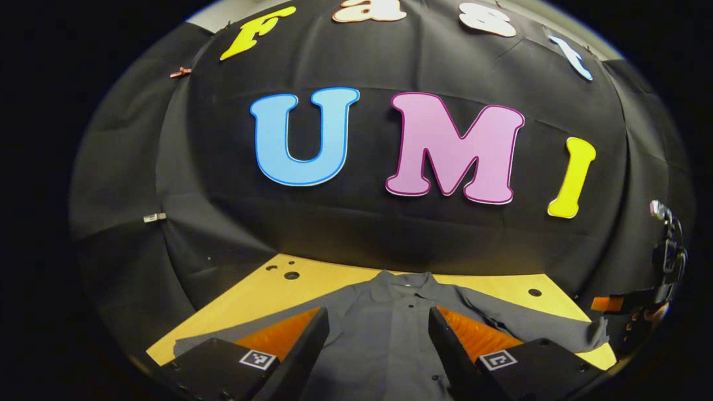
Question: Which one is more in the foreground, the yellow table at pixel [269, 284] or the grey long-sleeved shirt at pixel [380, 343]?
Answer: the grey long-sleeved shirt

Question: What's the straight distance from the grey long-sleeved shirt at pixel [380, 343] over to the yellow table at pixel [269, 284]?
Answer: 0.407 meters

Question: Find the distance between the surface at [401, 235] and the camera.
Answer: 0.606 meters

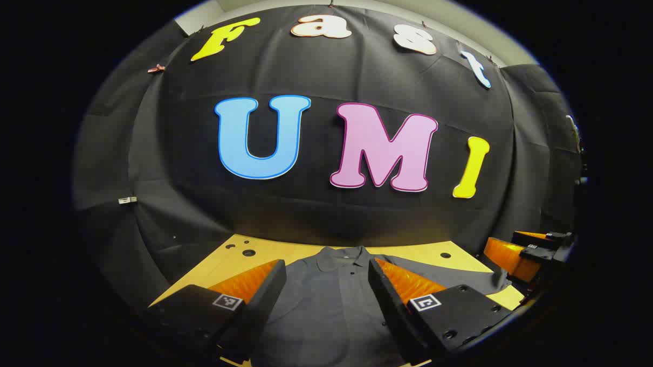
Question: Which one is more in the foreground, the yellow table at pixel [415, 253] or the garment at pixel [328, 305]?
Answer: the garment

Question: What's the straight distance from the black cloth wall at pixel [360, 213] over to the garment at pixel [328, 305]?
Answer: 0.379 meters

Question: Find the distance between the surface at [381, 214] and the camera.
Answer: 0.618 meters

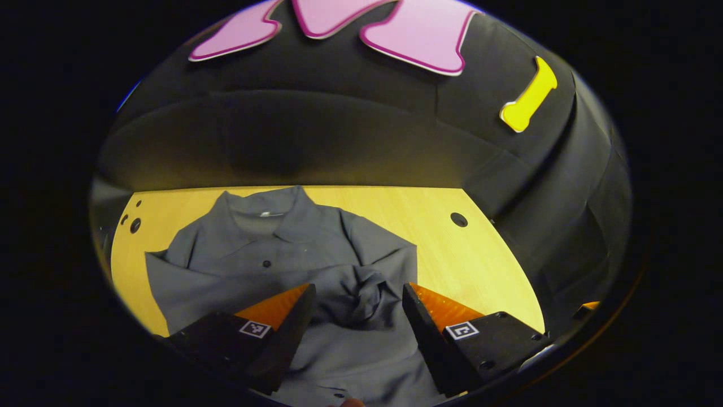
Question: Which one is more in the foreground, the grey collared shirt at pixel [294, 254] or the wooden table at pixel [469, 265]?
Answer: the grey collared shirt

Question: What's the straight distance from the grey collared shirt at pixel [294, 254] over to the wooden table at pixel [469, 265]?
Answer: 0.348 meters

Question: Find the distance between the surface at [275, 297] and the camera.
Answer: 0.105 meters

